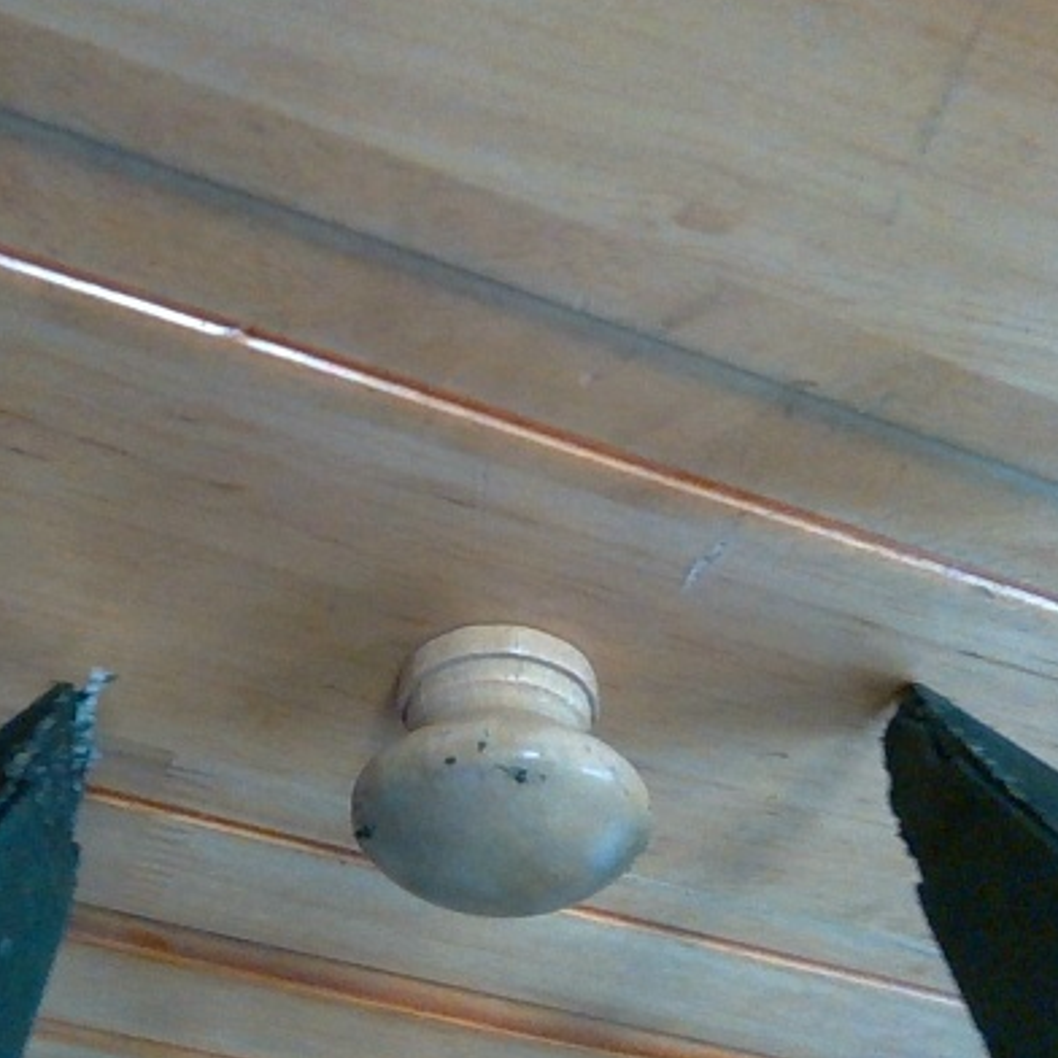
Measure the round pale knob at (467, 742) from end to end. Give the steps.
True span: about 2.5 cm
Opposite edges: (423, 645), (546, 912)
Apparent span = sqrt((546 - 423)^2 + (912 - 645)^2) = 294 px
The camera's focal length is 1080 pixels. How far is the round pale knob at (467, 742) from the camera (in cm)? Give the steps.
Distance from the camera = focal length * true span / apparent span = 1080 * 2.5 / 294 = 9.2 cm
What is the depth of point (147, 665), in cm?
10.6
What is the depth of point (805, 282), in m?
0.072
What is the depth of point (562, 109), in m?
0.065
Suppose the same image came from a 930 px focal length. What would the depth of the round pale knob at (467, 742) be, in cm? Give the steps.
Distance from the camera = focal length * true span / apparent span = 930 * 2.5 / 294 = 7.9 cm
